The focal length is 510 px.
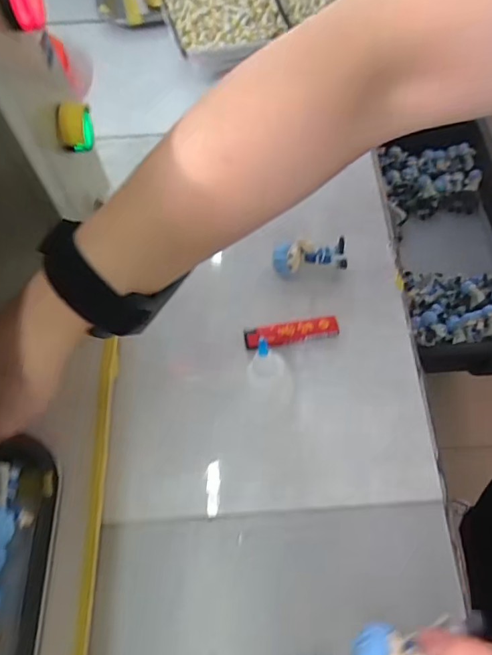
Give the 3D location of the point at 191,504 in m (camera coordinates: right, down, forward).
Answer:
(-0.040, 0.130, 0.365)

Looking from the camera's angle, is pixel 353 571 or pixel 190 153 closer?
pixel 190 153

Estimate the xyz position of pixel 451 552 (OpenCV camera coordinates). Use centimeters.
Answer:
(14.3, 15.7, 33.4)

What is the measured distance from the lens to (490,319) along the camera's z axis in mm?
869

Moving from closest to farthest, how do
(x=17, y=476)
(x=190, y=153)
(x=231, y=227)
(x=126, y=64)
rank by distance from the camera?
(x=190, y=153), (x=231, y=227), (x=17, y=476), (x=126, y=64)

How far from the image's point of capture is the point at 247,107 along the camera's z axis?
0.775 feet

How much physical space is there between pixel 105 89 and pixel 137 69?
0.043m

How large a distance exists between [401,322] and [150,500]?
0.831 feet

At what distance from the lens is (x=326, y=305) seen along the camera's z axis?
1.437 ft

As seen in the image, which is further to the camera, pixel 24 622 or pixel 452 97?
pixel 24 622

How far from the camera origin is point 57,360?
0.263 meters

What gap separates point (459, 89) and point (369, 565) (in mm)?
289

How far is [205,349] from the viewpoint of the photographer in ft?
1.394

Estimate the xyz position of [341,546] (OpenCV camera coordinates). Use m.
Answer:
(0.067, 0.154, 0.340)

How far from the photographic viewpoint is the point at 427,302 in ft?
3.112

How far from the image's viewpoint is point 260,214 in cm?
27.4

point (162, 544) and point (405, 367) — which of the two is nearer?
point (162, 544)

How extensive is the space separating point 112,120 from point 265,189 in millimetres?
415

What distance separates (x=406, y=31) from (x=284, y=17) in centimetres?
42.8

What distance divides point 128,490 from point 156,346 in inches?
4.62

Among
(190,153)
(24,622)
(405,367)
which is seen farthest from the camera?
(405,367)

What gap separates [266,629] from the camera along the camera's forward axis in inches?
12.57

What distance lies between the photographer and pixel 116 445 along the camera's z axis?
0.396m
